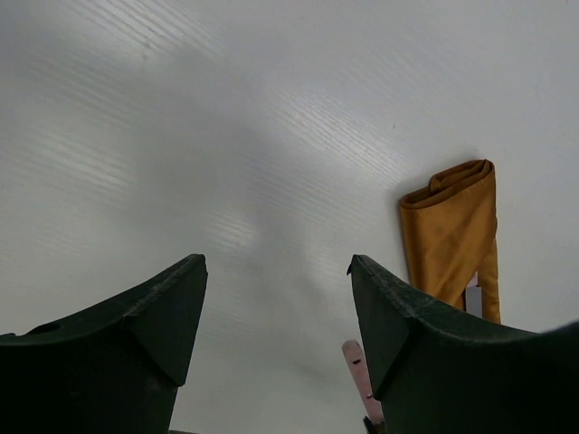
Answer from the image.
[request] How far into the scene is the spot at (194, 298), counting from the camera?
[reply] Maybe 5.1 inches.
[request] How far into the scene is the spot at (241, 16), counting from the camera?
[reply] Maybe 8.5 inches.
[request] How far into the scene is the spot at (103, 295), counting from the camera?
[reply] Maybe 10.2 inches.
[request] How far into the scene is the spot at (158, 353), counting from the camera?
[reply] Maybe 3.8 inches.
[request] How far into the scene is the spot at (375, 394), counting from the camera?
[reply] Maybe 4.3 inches.
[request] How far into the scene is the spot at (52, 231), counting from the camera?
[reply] Maybe 9.2 inches.
